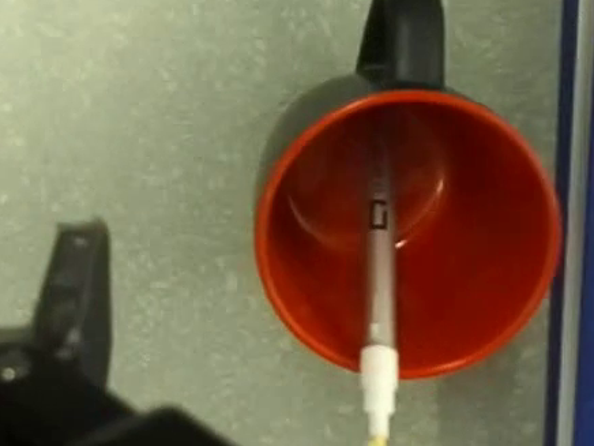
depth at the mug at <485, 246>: 33 centimeters
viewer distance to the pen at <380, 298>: 31 centimeters
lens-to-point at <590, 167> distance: 35 centimeters
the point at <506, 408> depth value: 41 centimeters
